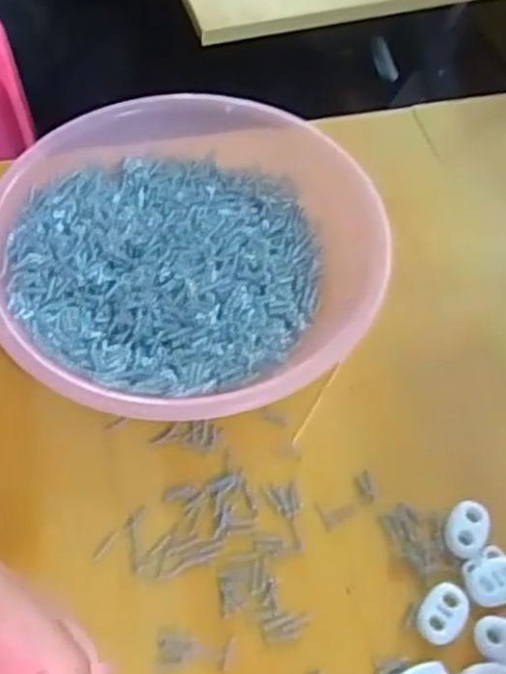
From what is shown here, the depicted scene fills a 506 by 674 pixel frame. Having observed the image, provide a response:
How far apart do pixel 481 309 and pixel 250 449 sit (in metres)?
0.134

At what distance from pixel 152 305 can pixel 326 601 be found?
14.2 centimetres

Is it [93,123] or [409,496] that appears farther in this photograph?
[93,123]

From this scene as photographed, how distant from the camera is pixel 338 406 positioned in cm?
34.2

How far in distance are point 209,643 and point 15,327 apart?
147mm

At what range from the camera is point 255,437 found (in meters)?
0.331

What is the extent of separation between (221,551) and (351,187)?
0.183m

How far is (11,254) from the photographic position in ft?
1.128

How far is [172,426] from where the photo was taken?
329mm

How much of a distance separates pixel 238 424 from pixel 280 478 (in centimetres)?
2.9

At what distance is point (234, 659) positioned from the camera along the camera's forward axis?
0.938 feet

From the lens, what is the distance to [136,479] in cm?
31.8

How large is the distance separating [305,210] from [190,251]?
0.228ft

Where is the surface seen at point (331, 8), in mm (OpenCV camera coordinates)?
(55, -233, 516)

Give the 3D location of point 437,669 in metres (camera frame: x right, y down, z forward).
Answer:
(0.063, 0.115, 0.288)

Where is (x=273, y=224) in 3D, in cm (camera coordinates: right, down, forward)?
(0.9, -5.8, 38.2)

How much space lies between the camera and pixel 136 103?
0.398 meters

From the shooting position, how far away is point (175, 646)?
28.4cm

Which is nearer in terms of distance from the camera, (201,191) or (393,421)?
(393,421)

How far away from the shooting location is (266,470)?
0.324 m
